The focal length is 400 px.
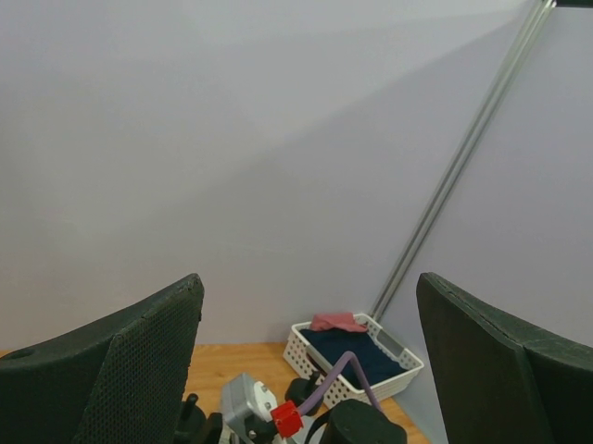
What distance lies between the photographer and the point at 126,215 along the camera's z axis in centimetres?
63.3

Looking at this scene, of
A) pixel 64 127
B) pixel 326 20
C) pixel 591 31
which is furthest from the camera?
pixel 591 31

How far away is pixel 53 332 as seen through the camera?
2.171 ft

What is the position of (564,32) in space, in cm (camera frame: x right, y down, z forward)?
(57.3, -40.5, 82.4)

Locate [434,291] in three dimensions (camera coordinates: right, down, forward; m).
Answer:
(0.046, 0.023, 0.130)

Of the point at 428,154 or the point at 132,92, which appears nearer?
the point at 132,92

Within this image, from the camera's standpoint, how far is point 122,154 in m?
0.591

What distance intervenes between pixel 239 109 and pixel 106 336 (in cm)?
59.7

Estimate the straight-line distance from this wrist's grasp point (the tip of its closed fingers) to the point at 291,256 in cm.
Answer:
69.7

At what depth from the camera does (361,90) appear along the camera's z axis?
2.421ft

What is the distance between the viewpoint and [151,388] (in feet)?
0.317

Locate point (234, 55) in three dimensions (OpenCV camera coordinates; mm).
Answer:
(-91, -248, 599)

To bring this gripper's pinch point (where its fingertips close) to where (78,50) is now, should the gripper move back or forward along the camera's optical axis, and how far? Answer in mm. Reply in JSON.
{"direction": "forward", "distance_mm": 357}

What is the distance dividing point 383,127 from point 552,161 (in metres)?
0.362

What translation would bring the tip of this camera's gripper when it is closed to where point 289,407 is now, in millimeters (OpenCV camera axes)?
(-11, 115, 141)

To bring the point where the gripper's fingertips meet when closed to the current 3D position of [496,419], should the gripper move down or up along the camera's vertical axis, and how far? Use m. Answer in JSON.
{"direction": "down", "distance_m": 0.025}

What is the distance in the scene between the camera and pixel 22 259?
59.0 centimetres

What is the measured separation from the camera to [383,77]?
74.8 centimetres

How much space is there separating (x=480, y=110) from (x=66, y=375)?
101.8cm

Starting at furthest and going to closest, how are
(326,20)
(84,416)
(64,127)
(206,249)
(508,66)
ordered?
(508,66)
(206,249)
(326,20)
(64,127)
(84,416)

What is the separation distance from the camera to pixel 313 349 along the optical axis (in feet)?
2.690

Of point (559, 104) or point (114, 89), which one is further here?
point (559, 104)

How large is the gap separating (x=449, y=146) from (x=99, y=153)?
0.736 m

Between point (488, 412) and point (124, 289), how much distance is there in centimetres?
69.2

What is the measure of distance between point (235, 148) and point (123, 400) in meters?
0.614

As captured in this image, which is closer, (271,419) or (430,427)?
(271,419)

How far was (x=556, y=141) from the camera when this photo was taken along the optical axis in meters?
0.802
